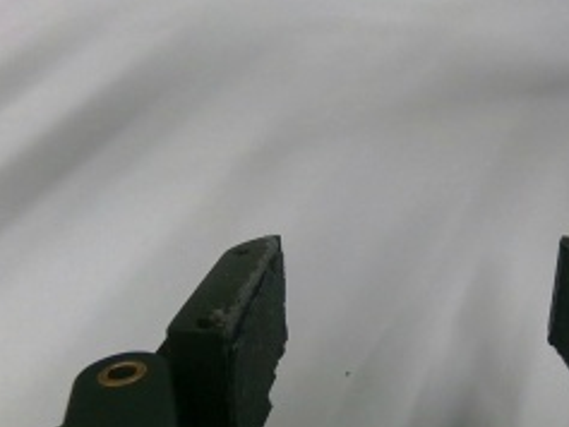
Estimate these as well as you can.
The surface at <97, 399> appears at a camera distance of 64 millimetres.
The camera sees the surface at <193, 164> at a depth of 188 millimetres.
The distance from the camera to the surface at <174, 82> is 220 millimetres.
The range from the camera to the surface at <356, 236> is 159 millimetres.
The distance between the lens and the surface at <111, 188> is 185 millimetres.
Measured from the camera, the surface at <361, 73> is 212 millimetres away.
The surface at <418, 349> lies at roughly 132 millimetres from the camera.
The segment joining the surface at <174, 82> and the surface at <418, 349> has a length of 147 millimetres.
